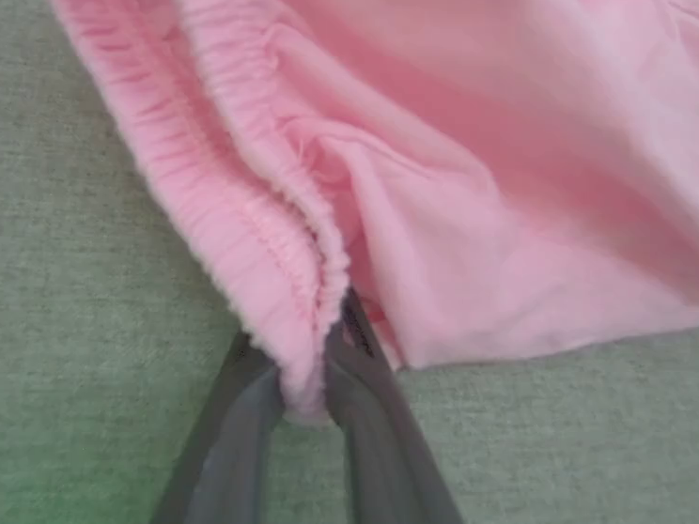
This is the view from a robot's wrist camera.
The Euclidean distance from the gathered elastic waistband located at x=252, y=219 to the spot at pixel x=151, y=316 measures 29 mm.
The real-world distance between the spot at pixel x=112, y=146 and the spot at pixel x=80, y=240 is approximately 27 mm.
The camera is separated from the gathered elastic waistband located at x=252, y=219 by 93 mm.
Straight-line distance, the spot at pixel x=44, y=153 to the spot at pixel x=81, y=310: 41 mm.
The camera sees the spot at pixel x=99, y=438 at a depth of 80 mm.
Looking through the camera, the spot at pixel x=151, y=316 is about 92 mm away.
